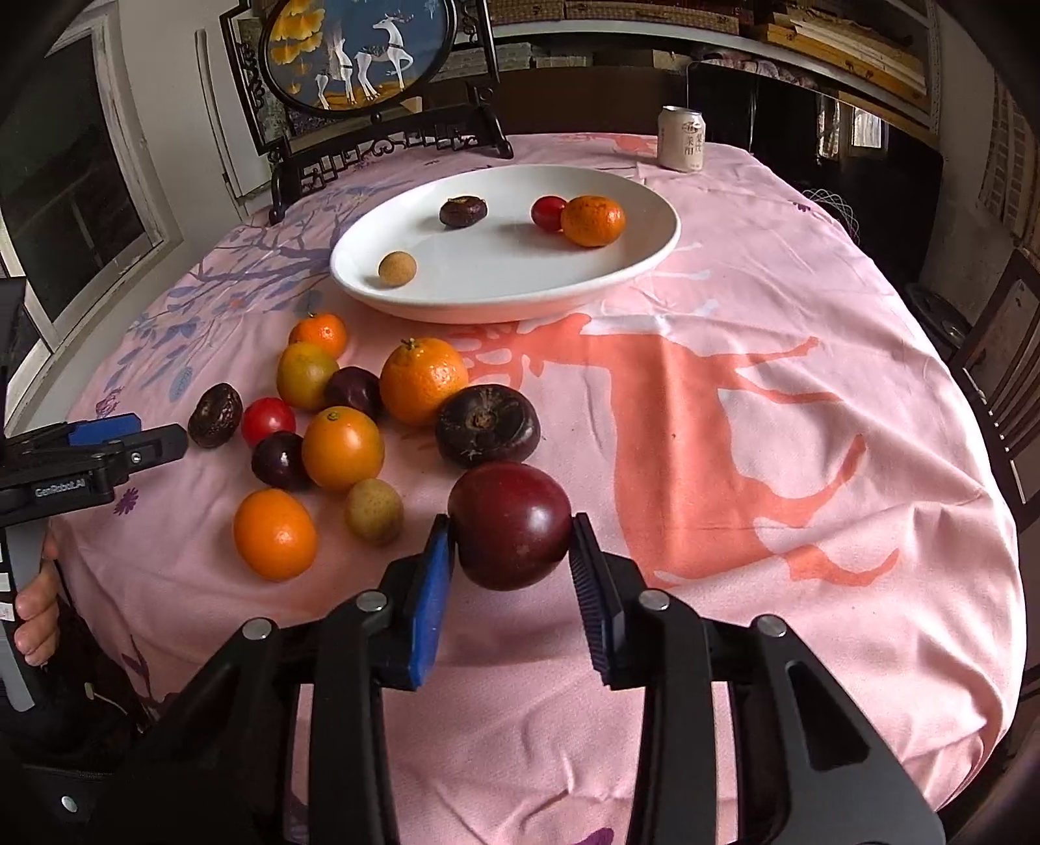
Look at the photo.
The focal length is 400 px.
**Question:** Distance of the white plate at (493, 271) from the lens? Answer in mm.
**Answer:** 258 mm

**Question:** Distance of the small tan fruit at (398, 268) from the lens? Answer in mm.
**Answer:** 239 mm

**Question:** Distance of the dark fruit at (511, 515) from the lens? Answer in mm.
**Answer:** 106 mm

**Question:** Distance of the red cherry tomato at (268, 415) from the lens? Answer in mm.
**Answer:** 169 mm

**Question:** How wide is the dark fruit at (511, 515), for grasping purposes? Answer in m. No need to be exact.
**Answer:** 0.03 m

